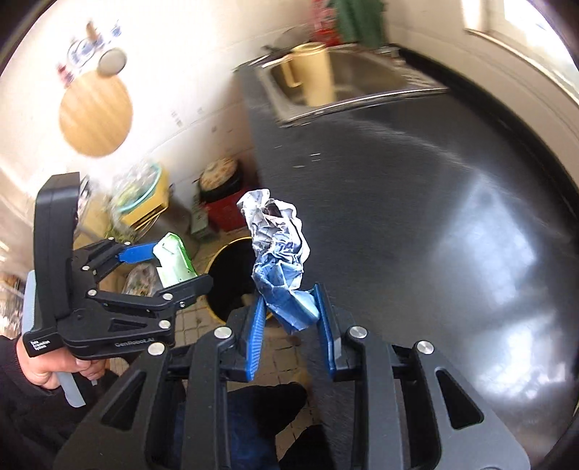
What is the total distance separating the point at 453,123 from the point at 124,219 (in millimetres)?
1227

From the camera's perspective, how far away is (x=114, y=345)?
9.1 cm

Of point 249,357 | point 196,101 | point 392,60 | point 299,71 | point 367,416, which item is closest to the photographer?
point 367,416

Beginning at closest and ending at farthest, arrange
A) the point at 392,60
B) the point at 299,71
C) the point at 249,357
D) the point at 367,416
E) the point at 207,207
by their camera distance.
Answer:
1. the point at 367,416
2. the point at 249,357
3. the point at 392,60
4. the point at 299,71
5. the point at 207,207

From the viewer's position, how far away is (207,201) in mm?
1072

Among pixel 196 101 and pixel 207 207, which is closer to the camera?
pixel 196 101

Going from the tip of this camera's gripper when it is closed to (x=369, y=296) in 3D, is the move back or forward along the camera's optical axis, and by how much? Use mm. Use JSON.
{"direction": "forward", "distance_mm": 71}

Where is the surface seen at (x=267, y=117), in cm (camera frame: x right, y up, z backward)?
(-4.7, 24.2, -40.1)

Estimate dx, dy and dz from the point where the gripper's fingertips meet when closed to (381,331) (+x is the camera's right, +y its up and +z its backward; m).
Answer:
(0.082, -0.050, -0.052)

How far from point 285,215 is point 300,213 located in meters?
0.132

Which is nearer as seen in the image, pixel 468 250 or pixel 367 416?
pixel 367 416

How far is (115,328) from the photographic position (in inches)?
3.73

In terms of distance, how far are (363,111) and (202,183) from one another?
92.7 centimetres

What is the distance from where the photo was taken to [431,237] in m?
0.206

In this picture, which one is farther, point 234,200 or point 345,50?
point 234,200

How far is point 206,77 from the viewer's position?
739 mm

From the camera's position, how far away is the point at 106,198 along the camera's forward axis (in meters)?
0.979

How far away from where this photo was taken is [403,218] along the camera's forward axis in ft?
0.741

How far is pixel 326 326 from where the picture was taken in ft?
0.278

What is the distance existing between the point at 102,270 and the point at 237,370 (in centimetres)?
17.1

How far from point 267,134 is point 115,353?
384 mm

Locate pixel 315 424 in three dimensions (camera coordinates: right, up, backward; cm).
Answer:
(10.0, -77.8, -68.0)

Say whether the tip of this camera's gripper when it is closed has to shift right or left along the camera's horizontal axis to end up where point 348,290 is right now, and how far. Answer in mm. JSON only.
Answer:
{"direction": "right", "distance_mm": 55}

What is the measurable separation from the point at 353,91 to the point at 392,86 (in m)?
0.200

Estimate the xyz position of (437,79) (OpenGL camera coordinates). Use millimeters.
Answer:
(362, 391, -350)

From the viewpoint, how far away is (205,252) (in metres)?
1.249

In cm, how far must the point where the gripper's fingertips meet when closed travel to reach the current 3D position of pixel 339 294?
9.5
